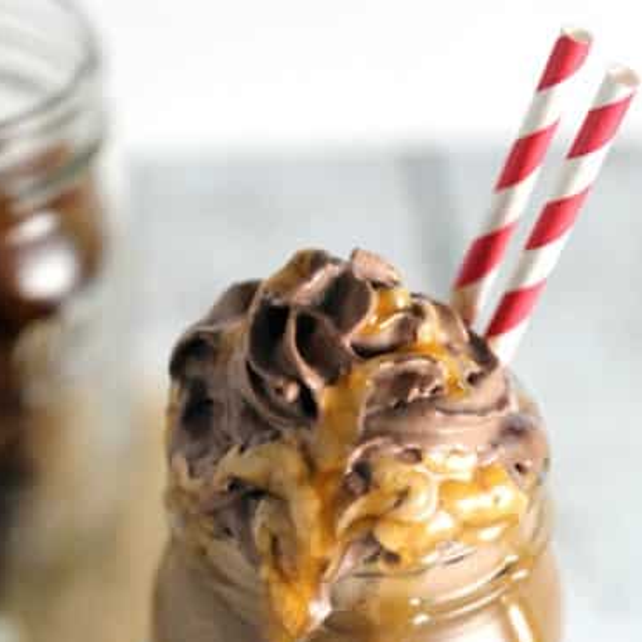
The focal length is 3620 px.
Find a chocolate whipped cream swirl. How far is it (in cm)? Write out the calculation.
Location: (335, 396)
Endpoints: (172, 406), (512, 386)
Span in the image = √((512 - 172)² + (406 - 386)²) = 341 px
Real span ≈ 6.6 cm
Depth = focal length · real span / span in the image = 3620 · 6.6 / 341 = 70.1 cm
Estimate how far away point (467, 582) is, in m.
0.722
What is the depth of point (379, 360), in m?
0.697
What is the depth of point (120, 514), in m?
0.953
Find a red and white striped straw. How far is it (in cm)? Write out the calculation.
Location: (519, 172)
Endpoints: (460, 314), (578, 30)
Span in the image = √((578 - 460)² + (314 - 30)²) = 308 px
Real span ≈ 6.1 cm
Depth = focal length · real span / span in the image = 3620 · 6.1 / 308 = 71.7 cm
